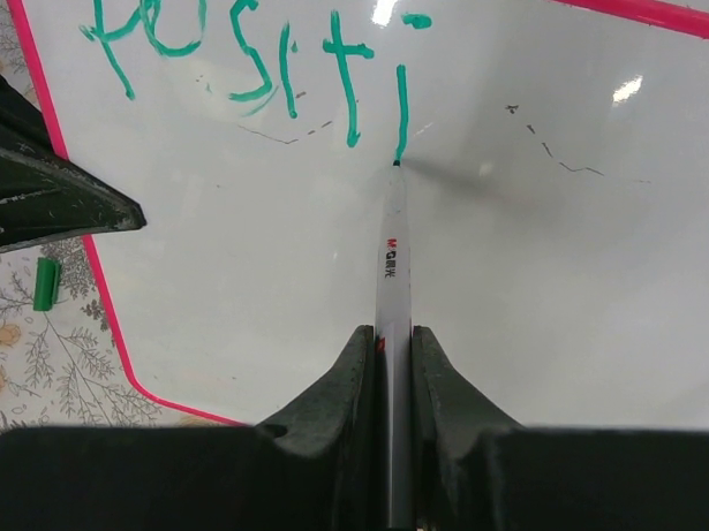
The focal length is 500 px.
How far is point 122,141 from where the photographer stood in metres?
0.219

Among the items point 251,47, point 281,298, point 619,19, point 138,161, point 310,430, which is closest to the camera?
point 310,430

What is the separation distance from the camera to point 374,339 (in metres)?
0.130

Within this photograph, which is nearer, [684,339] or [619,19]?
[619,19]

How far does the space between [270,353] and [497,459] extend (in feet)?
0.856

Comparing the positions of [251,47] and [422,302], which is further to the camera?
[422,302]

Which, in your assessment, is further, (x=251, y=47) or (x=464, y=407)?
(x=251, y=47)

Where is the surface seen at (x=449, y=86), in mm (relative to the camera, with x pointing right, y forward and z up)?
(32, 168, 61)

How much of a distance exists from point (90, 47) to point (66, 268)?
0.875 ft

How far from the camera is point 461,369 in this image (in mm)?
255

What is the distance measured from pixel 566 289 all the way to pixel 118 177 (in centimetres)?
20.4

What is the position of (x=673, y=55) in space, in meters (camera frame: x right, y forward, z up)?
(0.097, 0.143, 0.064)

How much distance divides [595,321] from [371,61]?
0.475 feet

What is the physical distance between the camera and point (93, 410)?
1.307ft

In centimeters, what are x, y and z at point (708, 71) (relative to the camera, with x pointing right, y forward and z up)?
(10.8, 14.3, 5.9)

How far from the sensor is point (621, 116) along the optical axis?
158 mm

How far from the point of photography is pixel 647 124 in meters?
0.157

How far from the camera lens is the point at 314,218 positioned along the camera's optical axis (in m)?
0.218

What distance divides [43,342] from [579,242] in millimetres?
404

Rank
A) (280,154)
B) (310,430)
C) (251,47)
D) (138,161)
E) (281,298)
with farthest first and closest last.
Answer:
(281,298)
(138,161)
(280,154)
(251,47)
(310,430)

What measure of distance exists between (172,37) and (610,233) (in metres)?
0.177

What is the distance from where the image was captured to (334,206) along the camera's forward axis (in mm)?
212

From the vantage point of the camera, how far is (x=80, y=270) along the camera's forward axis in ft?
1.350
